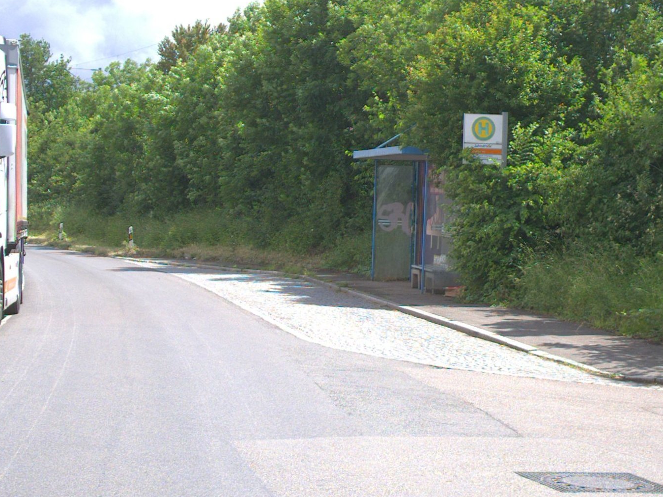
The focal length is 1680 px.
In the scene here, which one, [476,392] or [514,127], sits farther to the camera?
[514,127]

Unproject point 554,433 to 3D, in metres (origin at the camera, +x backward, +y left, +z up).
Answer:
(-12.91, -1.71, -1.41)

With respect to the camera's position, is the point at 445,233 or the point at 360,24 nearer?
the point at 445,233

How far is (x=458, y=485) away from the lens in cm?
994

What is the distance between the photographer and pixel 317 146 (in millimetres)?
46762

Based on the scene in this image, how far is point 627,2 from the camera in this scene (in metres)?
32.1

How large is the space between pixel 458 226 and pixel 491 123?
1.97 meters

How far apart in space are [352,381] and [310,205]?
35723 millimetres

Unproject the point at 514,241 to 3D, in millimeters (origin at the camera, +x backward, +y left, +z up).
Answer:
(-29775, -3226, 122)

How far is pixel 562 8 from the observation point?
3191cm

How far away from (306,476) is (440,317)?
1684 centimetres

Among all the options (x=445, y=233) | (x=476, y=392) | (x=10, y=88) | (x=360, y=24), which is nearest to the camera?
(x=476, y=392)

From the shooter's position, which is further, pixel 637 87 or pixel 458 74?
pixel 458 74

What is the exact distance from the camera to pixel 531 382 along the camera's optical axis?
17.6 metres

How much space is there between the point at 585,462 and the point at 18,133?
12.4 metres

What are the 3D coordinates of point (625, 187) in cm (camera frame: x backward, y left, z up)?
(-2821, -493, 102)

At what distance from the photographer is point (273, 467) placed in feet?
35.0

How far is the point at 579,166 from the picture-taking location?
30251 millimetres

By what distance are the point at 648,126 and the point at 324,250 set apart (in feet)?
72.7

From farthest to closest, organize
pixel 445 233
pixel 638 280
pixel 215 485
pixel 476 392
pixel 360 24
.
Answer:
pixel 360 24, pixel 445 233, pixel 638 280, pixel 476 392, pixel 215 485

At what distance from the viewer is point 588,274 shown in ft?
90.4

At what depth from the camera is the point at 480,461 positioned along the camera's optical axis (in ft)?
36.5

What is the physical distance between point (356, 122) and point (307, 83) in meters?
2.00
